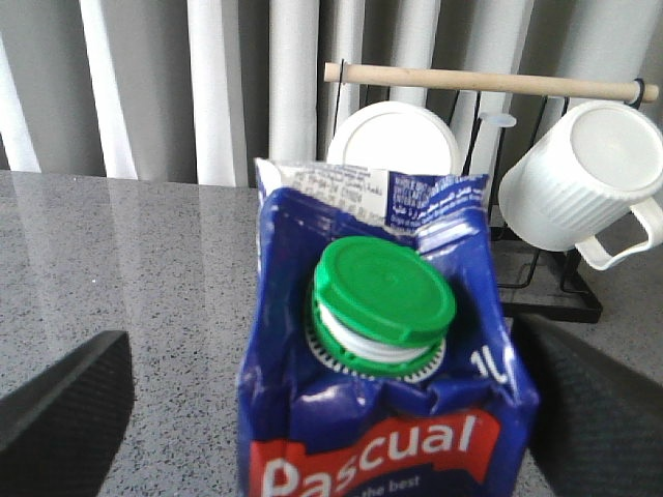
Prompt: Which object, the surface at (352,477) or the surface at (132,50), has more distance to the camera? Answer in JSON.
Response: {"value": "surface at (132,50)"}

Prompt: Checking: how far is the surface at (62,429) from my camera right now (cm)? Answer in JSON.
Response: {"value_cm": 8.8}

Prompt: From the camera, how far is the surface at (335,119) (cm)? Answer in JSON.
Response: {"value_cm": 54.0}

Prompt: Tell me if the surface at (163,465) is beyond 10 centimeters from the camera. Answer in JSON.
Response: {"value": true}

